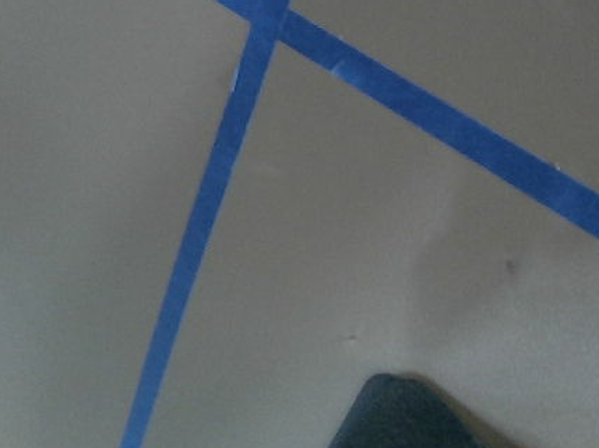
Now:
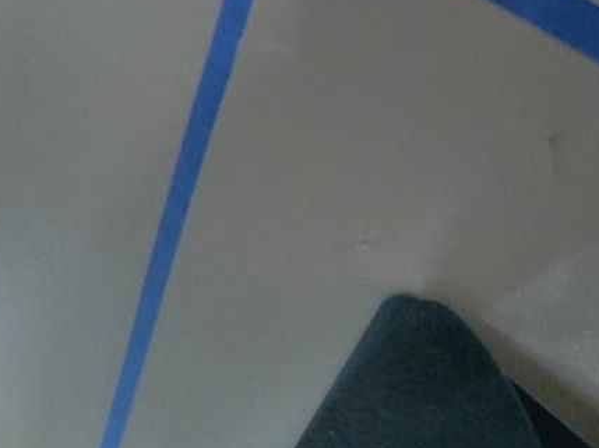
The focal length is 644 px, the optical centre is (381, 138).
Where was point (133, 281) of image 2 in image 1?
[133, 361]
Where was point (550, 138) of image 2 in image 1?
[507, 261]
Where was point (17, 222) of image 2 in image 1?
[14, 304]
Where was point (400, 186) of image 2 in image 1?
[381, 292]
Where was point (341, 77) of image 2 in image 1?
[328, 200]
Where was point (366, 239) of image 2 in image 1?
[352, 334]
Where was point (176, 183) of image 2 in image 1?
[175, 278]
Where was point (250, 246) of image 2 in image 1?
[246, 335]
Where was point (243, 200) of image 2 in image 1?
[239, 296]
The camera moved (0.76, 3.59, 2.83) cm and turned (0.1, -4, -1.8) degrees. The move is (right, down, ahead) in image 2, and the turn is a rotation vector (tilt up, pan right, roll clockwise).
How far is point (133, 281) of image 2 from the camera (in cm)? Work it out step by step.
Same point in image 1: (133, 361)
Lens distortion: small
With the camera's turn undone = (133, 361) rotated by (-0.1, 4, 1.8) degrees = (177, 350)
Parallax in y = 350 - 281 = 69 px
Pixels from centre = 350 - 138 = 212 px
Depth = (focal length × move down - pixels from centre × move ahead) / parallax = (644 × 3.59 - 212 × 2.83) / 69 = (2311.96 - 599.96) / 69 = 1712 / 69 = 24.8 cm
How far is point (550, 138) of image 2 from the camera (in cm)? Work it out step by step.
Same point in image 1: (507, 261)
Lens distortion: small
With the camera's turn undone = (507, 261) rotated by (-0.1, 4, 1.8) degrees = (550, 269)
Parallax in y = 269 - 138 = 131 px
Pixels from centre = 269 - 138 = 131 px
Depth = (focal length × move down - pixels from centre × move ahead) / parallax = (644 × 3.59 - 131 × 2.83) / 131 = (2311.96 - 370.73) / 131 = 1941.23 / 131 = 14.8 cm
